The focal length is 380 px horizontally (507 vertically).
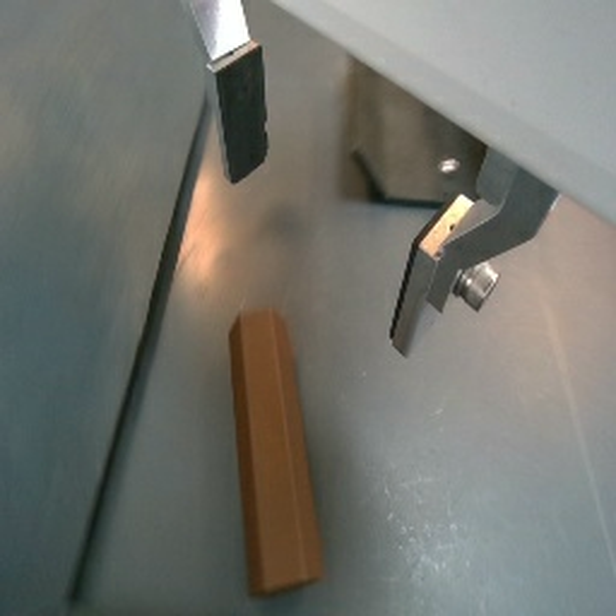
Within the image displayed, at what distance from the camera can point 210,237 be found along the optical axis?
0.860 feet

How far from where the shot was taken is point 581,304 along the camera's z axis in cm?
23.9

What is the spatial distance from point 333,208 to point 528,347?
0.471 feet

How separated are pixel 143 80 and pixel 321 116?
0.459 feet

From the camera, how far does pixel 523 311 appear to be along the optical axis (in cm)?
23.7

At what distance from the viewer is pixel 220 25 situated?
0.139 m

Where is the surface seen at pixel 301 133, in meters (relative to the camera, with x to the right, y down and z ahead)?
(0.001, -0.107, 0.308)

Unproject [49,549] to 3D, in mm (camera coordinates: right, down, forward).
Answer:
(-110, 79, 162)

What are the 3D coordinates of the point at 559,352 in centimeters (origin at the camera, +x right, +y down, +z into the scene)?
(15.6, 2.0, 22.5)

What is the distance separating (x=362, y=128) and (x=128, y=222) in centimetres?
16.0

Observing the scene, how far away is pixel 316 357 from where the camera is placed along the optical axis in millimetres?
223

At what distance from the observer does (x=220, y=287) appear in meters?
0.244

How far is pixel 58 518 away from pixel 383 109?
0.299 metres

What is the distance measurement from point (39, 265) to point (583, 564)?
0.287 metres

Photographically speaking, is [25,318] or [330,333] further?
[330,333]

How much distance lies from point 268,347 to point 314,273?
0.070 meters

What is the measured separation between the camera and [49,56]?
0.221 meters

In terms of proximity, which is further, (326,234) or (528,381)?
(326,234)

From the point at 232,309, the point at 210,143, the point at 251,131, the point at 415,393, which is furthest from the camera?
the point at 210,143

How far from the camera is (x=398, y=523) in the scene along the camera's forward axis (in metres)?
0.185

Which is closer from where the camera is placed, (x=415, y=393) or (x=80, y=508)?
(x=80, y=508)

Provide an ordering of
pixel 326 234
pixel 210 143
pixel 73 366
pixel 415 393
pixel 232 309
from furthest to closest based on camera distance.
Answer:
pixel 210 143, pixel 326 234, pixel 232 309, pixel 415 393, pixel 73 366

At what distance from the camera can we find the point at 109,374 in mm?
199
